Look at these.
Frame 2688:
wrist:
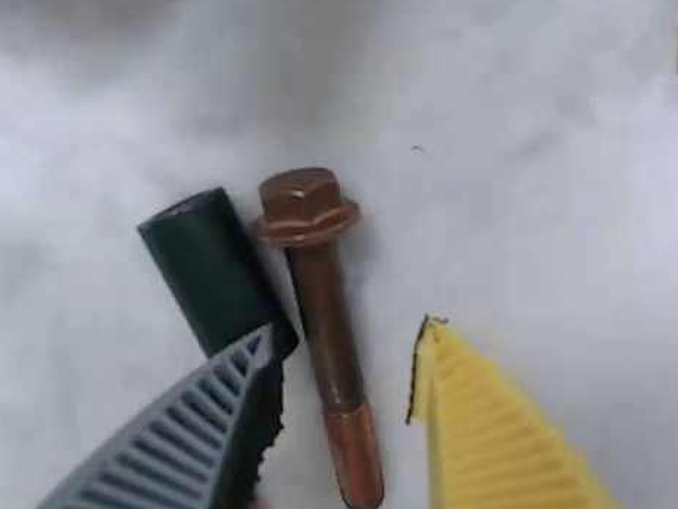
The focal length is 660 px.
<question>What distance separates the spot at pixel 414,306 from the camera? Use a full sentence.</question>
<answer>The spot at pixel 414,306 lies at roughly 138 mm from the camera.</answer>
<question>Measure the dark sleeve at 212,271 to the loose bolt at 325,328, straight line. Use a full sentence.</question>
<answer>As the crow flies, the dark sleeve at 212,271 to the loose bolt at 325,328 is 25 mm.</answer>
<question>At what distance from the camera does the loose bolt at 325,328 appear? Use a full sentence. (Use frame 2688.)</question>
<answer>The loose bolt at 325,328 is at a depth of 133 mm.</answer>
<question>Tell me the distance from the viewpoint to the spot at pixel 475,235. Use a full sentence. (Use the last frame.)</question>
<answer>Along the camera's viewing axis, the spot at pixel 475,235 is 133 mm out.</answer>
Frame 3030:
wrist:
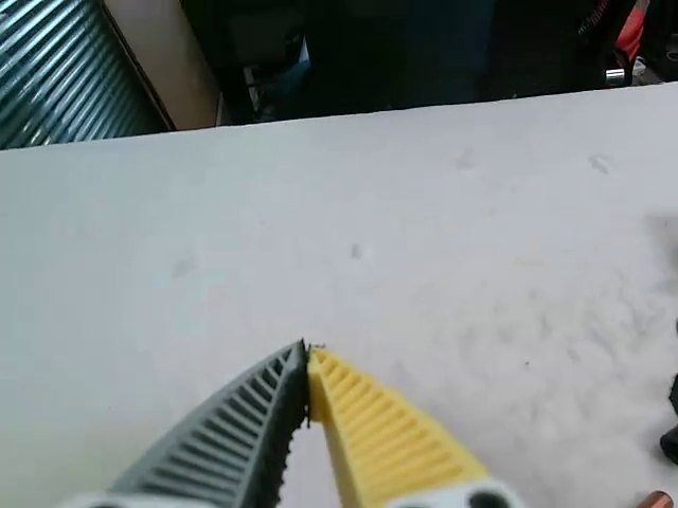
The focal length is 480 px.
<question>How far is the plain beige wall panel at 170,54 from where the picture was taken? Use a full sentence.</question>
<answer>The camera depth at the plain beige wall panel at 170,54 is 1218 mm.</answer>
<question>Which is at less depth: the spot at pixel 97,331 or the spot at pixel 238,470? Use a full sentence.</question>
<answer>Between the spot at pixel 97,331 and the spot at pixel 238,470, the one more in the foreground is the spot at pixel 238,470.</answer>
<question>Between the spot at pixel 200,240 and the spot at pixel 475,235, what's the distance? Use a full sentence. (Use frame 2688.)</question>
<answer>In the real scene, the spot at pixel 200,240 and the spot at pixel 475,235 are separated by 54 mm, point to point.</answer>
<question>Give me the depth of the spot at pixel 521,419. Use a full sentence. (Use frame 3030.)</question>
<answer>The z-distance from the camera to the spot at pixel 521,419 is 252 mm.</answer>
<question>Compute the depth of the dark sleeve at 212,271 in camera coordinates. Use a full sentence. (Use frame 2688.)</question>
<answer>The estimated depth of the dark sleeve at 212,271 from the camera is 126 mm.</answer>
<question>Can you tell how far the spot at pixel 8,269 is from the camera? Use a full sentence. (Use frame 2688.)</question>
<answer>In camera coordinates, the spot at pixel 8,269 has a depth of 141 mm.</answer>
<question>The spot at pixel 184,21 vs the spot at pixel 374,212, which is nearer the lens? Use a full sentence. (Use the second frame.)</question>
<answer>Measured from the camera, the closer of the spot at pixel 184,21 and the spot at pixel 374,212 is the spot at pixel 374,212.</answer>
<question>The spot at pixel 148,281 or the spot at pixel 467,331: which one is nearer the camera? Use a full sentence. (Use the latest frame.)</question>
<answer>Between the spot at pixel 148,281 and the spot at pixel 467,331, the one more in the foreground is the spot at pixel 467,331.</answer>
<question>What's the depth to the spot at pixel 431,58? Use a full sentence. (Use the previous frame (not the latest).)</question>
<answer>The distance from the camera to the spot at pixel 431,58 comes out to 125 mm.</answer>
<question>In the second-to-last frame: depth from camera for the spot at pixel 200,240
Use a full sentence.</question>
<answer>The camera is separated from the spot at pixel 200,240 by 124 mm.</answer>
